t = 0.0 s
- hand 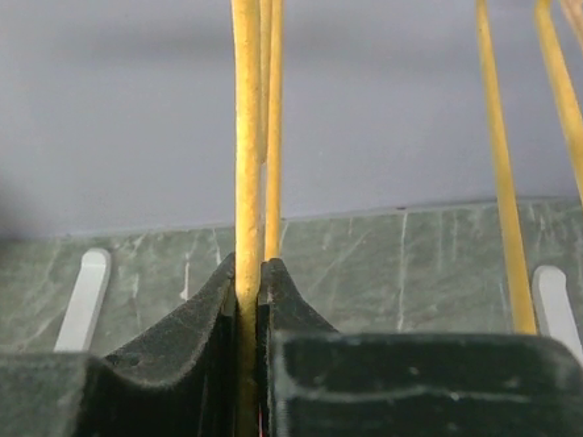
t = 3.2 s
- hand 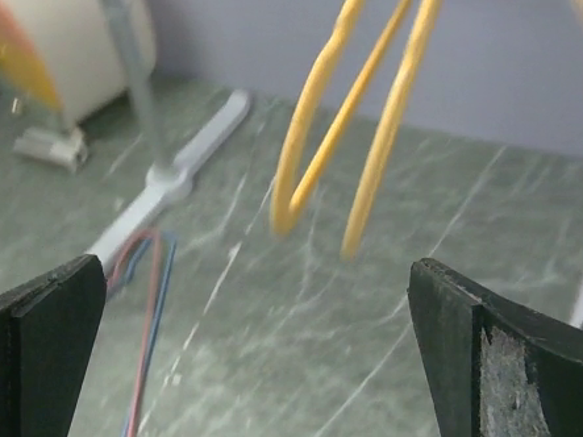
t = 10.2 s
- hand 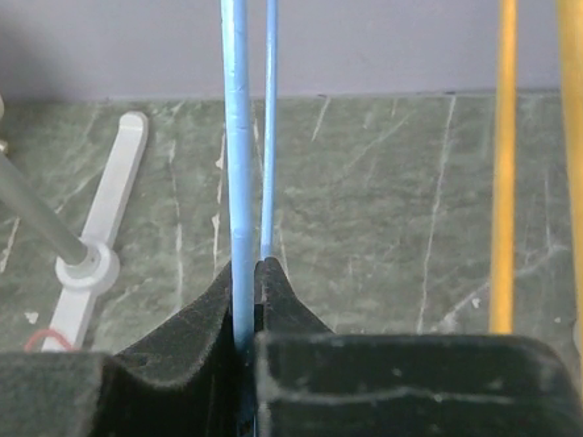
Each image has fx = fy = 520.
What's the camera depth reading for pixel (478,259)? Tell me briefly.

Depth: 52.9 centimetres.

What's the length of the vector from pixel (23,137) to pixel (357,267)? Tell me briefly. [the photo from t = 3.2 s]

Around 50.7 centimetres.

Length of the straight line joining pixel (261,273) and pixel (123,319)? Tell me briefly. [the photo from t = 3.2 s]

About 16.2 centimetres.

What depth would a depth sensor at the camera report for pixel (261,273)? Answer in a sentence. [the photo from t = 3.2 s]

I'd say 60.2 centimetres.

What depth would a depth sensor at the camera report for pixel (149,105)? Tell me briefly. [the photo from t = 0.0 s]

Roughly 50.0 centimetres.

